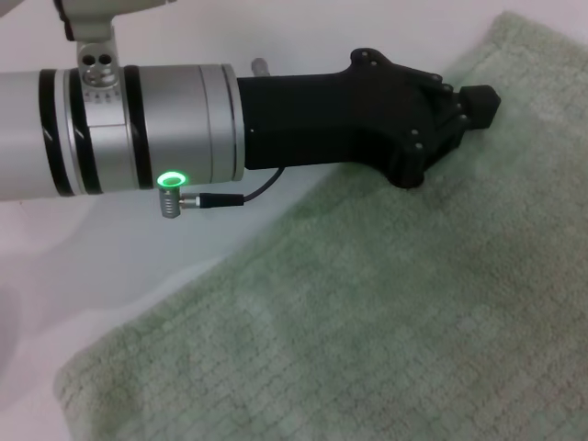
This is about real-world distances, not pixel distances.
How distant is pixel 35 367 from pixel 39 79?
0.186 metres

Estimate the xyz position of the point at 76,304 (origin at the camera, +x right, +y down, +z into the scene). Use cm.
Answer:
(-14.2, 5.2, 35.5)

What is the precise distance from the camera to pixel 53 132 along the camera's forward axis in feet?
0.784

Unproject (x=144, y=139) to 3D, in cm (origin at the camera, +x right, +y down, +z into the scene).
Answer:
(-7.0, -3.7, 25.1)

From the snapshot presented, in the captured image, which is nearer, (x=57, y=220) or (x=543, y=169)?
(x=543, y=169)

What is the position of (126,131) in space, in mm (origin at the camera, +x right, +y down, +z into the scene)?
(-77, -40, 248)

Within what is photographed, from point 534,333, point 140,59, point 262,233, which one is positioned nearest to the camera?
point 534,333

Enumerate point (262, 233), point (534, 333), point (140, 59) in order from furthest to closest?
point (140, 59) → point (262, 233) → point (534, 333)

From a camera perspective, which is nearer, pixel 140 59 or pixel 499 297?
pixel 499 297

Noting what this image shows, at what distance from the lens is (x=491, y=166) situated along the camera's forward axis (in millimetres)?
310

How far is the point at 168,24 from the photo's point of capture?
465 millimetres

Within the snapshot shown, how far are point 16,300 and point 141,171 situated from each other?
0.176m

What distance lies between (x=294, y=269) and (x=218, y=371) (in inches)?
2.71

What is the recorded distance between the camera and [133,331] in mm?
317

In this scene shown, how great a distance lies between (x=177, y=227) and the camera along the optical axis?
1.186 feet

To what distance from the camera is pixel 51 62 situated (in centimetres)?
48.0

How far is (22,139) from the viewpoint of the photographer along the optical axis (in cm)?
23.6

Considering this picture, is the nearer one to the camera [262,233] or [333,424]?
[333,424]

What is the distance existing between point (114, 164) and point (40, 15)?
1.152 feet

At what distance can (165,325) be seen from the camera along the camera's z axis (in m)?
0.317

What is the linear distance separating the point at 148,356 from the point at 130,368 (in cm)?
1.1

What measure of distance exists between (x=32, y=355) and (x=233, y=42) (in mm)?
262

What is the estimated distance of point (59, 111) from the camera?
0.240m
